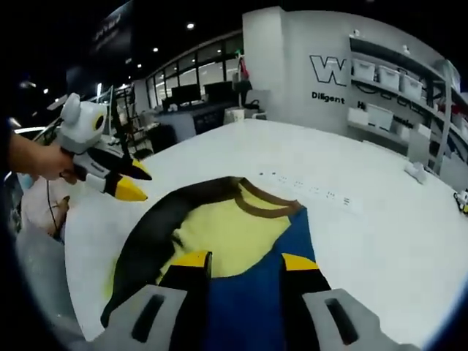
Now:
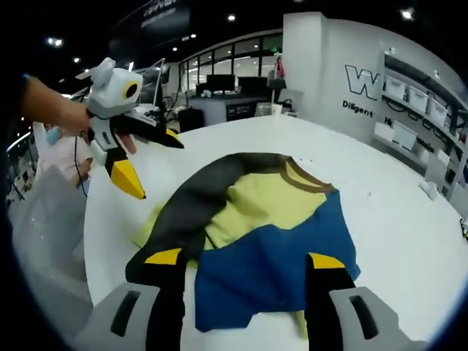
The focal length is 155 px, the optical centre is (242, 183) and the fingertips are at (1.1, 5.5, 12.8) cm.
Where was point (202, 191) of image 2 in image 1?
[146, 243]
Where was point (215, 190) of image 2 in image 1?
[158, 240]
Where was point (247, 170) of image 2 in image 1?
[195, 205]
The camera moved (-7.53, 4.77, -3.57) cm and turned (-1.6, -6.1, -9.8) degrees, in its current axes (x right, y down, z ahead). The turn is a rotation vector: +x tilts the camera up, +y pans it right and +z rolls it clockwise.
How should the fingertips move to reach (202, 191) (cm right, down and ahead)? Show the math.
Match in image 1: (146, 243)
Lens distortion: too large to triangulate
Depth: about 25.4 cm
Right of the camera: about -6.8 cm
Down from the camera: about 1.5 cm
From the fingertips = (right, down, depth) - fingertips = (-6.8, 1.5, 25.4) - (1.1, 5.5, 12.8) = (-7.9, -4.0, 12.6) cm
Between the fingers? no
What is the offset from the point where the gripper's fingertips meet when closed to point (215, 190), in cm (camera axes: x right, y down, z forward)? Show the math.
Match in image 1: (158, 240)
Lens distortion: too large to triangulate
Depth: about 26.0 cm
Right of the camera = (x - centre x) * depth / focal length = (215 - 242) * 26.0 / 155 = -4.5 cm
Down from the camera = (y - centre y) * depth / focal length = (190 - 183) * 26.0 / 155 = 1.2 cm
From the fingertips = (right, down, depth) - fingertips = (-4.5, 1.2, 26.0) - (1.1, 5.5, 12.8) = (-5.6, -4.3, 13.2) cm
Between the fingers? no
